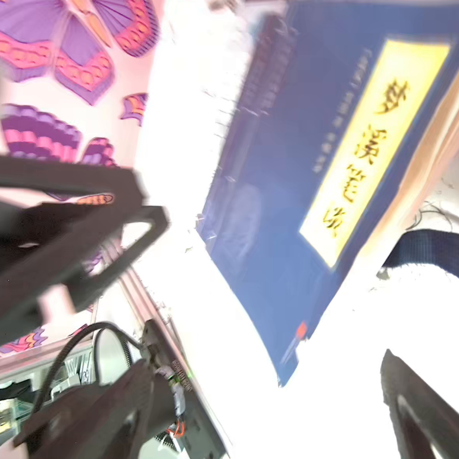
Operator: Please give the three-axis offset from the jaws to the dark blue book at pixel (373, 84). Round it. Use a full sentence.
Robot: My fingers reach the dark blue book once I move 5 cm right, 9 cm up and 7 cm forward.
